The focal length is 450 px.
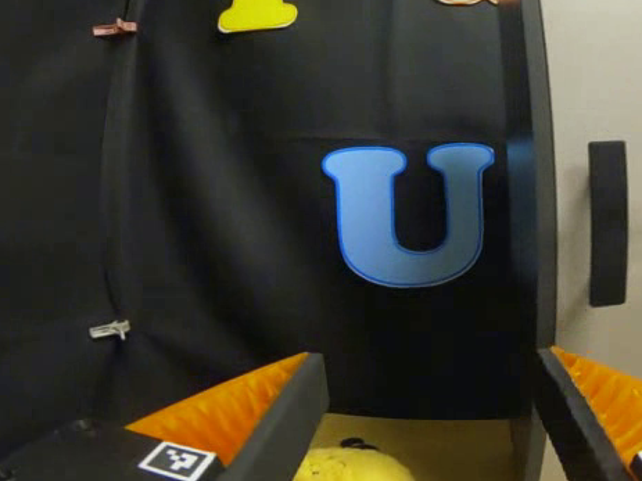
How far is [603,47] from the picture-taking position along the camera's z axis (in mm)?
271

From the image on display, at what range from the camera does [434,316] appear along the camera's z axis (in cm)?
82.7

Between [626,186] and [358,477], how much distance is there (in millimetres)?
550

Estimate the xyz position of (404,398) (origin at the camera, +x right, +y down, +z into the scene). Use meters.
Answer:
(0.154, 0.389, 0.885)

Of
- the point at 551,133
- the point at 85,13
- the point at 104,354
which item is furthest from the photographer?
the point at 104,354

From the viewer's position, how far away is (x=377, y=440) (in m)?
0.816

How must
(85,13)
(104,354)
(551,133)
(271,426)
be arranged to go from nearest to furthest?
(271,426), (551,133), (85,13), (104,354)

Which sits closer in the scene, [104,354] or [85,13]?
[85,13]

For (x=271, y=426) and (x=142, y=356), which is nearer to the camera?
(x=271, y=426)

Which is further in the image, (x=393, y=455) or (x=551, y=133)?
(x=393, y=455)

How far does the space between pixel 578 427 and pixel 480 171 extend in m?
0.723

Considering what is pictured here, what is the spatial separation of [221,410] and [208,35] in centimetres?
92.9

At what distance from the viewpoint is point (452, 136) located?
2.501ft

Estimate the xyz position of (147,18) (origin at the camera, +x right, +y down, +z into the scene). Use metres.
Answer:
(-0.430, -0.530, 0.845)

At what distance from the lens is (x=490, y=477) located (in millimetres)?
628

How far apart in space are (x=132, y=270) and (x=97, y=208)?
6.46 inches

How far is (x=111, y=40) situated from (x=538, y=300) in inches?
39.10

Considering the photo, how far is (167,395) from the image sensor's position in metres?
0.985

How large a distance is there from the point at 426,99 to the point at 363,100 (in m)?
0.119

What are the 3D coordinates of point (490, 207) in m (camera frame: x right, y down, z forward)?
(0.304, -0.063, 0.758)

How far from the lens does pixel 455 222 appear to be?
781 mm

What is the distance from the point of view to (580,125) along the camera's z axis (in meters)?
0.293

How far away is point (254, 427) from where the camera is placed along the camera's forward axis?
112mm
